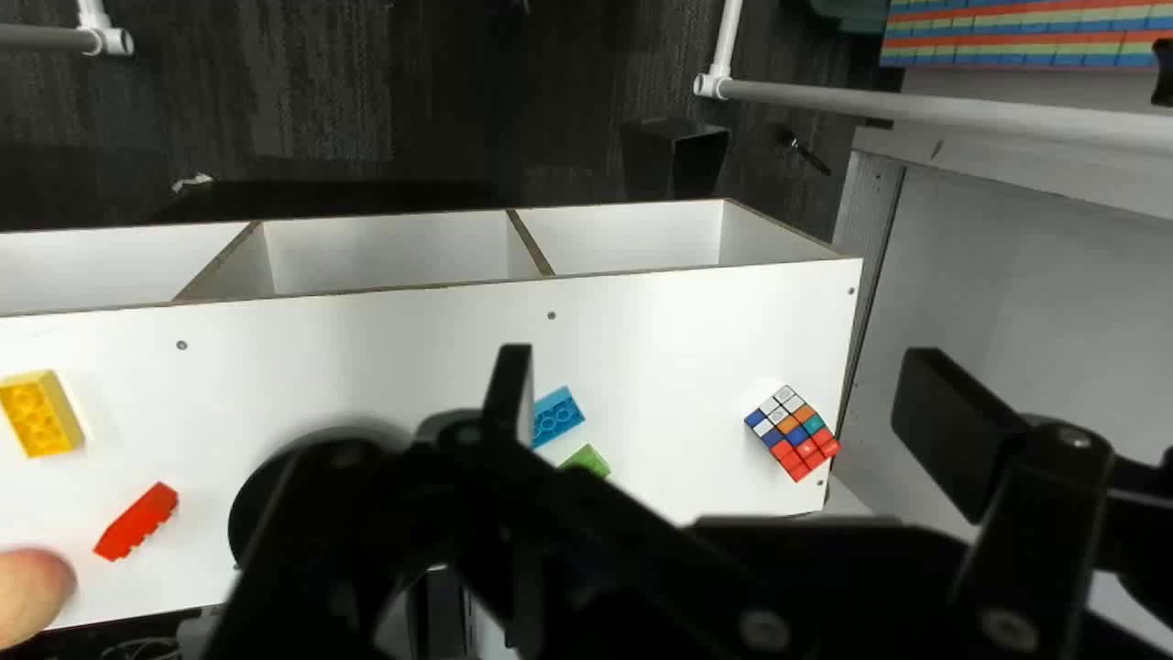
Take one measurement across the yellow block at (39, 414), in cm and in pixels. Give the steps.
Physical size ≈ 6.6 cm
Edges: (21, 375), (57, 453)
Size in the image = √((57 − 21)² + (453 − 375)²) = 86 px
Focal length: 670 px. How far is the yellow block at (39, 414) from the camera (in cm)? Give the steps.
Distance from the camera = focal length × physical size ÷ size in the image = 670 × 6.6 ÷ 86 = 51.4 cm
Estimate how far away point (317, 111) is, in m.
1.30
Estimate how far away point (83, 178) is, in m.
1.26
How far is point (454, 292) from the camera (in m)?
0.57
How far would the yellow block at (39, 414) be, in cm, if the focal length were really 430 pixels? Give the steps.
Distance from the camera = focal length × physical size ÷ size in the image = 430 × 6.6 ÷ 86 = 33.0 cm
